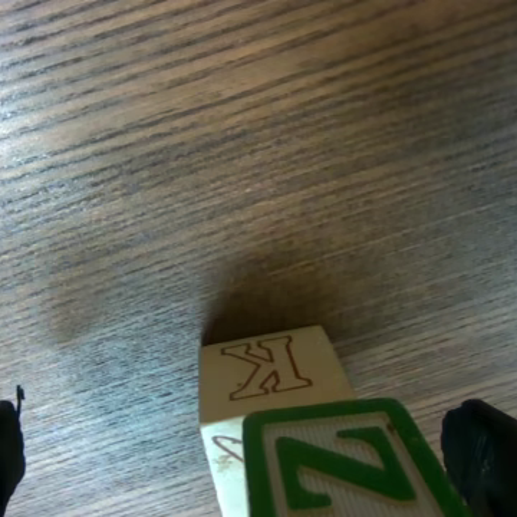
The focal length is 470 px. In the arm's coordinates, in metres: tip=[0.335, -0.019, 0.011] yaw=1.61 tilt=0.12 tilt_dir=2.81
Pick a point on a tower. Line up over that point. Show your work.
Tower: pixel (276, 395)
Where the gripper would land: (237, 425)
Offset right in the picture ≈ 0.007 m
Offset up in the picture ≈ 0.008 m
Picture right, in the arm's axes = (cos(yaw), sin(yaw)) = (cos(1.61), sin(1.61)) = (-0.039, 0.999)
Picture up, in the arm's axes = (-sin(yaw), cos(yaw)) = (-0.999, -0.039)
Move = offset right * picture right + offset up * picture up = 0.007 * (-0.039, 0.999) + 0.008 * (-0.999, -0.039) = (-0.008, 0.007) m
New position = tip + move = (0.335, -0.019) + (-0.008, 0.007) = (0.327, -0.012) m
Distance to move = sqrt((-0.008)^2 + 0.007^2) = 0.011 m
Lined up before moving (within 0.02 m)? 0.011 < 0.02, so yes
